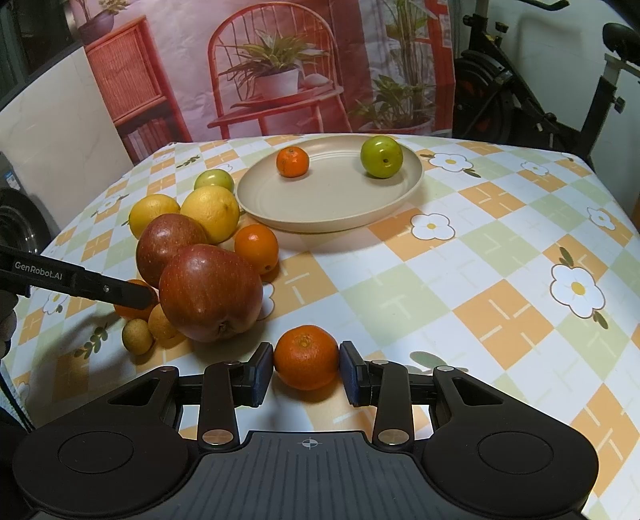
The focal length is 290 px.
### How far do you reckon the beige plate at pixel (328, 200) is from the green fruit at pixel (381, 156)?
approximately 7.2 centimeters

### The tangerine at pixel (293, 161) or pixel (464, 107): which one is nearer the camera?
the tangerine at pixel (293, 161)

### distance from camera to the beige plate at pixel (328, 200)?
approximately 29.4 centimeters

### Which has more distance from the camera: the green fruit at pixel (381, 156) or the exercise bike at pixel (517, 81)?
the exercise bike

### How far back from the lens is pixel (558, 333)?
approximately 14.6 centimeters

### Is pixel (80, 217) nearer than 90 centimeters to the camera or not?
yes

